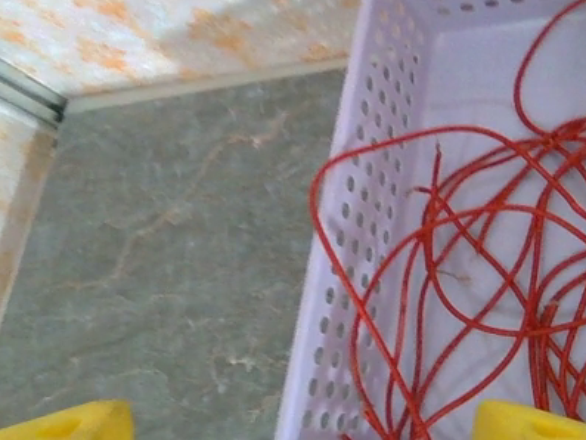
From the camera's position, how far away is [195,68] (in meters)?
0.51

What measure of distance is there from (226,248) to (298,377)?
17.2 cm

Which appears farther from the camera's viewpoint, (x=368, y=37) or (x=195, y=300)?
(x=195, y=300)

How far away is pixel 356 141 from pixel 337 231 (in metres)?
0.05

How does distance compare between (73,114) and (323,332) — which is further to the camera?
(73,114)

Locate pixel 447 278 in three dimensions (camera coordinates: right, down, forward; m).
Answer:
(0.086, 0.032, 0.318)

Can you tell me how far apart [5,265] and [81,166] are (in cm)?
16.5

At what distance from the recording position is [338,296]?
0.29 metres

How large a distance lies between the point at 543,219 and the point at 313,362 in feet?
0.47

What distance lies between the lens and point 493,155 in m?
0.33

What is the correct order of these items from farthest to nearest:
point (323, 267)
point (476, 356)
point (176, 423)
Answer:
1. point (176, 423)
2. point (476, 356)
3. point (323, 267)

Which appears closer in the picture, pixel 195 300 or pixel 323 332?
pixel 323 332

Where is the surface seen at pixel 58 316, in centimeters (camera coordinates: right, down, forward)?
(-20.3, 8.3, 50.1)

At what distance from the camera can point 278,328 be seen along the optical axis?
37.6 centimetres

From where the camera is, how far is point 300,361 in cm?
26.7

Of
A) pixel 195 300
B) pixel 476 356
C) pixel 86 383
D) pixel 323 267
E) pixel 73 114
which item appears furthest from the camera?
pixel 73 114

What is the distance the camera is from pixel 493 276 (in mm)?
307

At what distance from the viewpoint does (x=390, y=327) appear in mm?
322

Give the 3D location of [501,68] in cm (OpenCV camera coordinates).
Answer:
(12.6, -9.1, 34.4)

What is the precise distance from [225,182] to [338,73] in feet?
0.39

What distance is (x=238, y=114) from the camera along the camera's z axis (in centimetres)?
46.0

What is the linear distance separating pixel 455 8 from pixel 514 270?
0.541ft

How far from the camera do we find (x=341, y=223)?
11.42 inches
